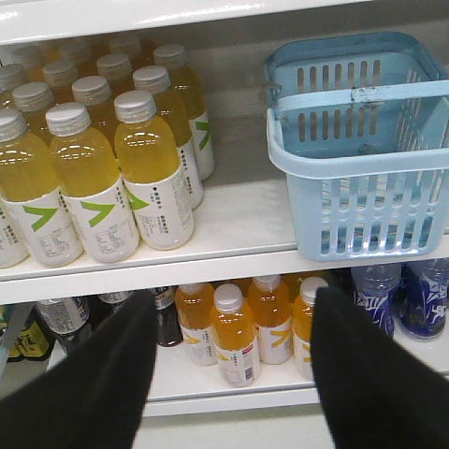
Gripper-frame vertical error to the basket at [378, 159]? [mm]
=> down 35 millimetres
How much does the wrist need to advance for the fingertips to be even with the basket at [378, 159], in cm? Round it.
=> 28 centimetres
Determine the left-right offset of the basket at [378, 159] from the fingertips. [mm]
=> right 125 millimetres
